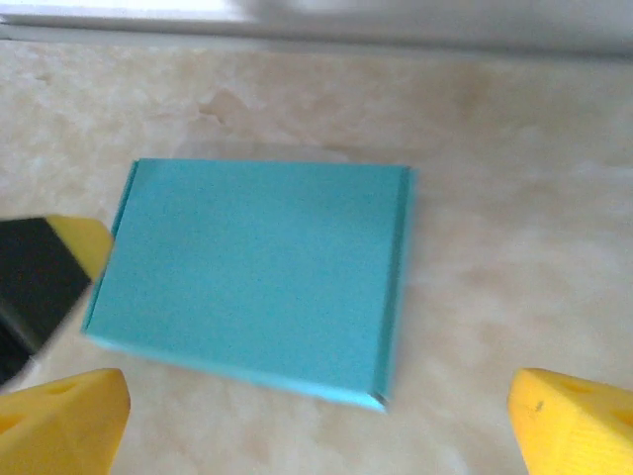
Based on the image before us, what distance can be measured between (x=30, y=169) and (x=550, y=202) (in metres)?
0.427

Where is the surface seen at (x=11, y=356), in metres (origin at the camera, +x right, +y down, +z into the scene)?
(-0.120, 0.045, 0.152)

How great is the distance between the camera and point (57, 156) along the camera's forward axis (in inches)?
13.90

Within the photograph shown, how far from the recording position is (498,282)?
22.5 centimetres

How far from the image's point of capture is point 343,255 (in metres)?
0.222

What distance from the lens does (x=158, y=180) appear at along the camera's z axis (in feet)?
0.896

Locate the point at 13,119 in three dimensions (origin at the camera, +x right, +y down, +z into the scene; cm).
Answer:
(-30.4, -12.3, 38.6)

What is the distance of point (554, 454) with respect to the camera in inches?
3.07

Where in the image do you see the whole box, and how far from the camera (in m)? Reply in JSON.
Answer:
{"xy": [257, 277], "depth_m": 0.231}

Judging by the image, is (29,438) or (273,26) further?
(273,26)

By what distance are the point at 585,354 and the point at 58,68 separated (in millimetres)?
505

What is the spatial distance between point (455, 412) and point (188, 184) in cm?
21.7

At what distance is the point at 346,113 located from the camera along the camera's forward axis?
0.941ft

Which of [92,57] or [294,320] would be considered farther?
[92,57]

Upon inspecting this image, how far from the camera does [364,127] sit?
0.280m

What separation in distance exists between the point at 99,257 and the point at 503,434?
8.72 inches

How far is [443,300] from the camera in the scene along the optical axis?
0.230 m

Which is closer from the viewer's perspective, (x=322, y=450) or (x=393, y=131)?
(x=322, y=450)
